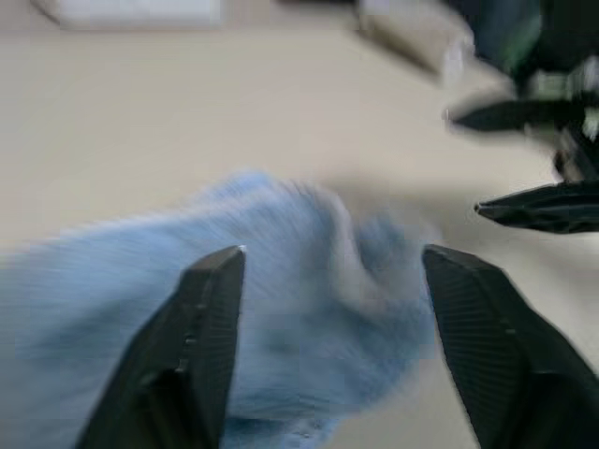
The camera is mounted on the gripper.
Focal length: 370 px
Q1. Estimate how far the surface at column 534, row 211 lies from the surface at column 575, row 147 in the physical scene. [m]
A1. Around 0.062 metres

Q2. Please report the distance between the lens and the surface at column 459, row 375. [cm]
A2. Around 8.2 centimetres

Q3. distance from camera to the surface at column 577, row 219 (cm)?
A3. Around 16.0 centimetres

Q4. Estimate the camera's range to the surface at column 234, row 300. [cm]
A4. Around 9.2 centimetres

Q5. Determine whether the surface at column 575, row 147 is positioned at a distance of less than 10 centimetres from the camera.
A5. No

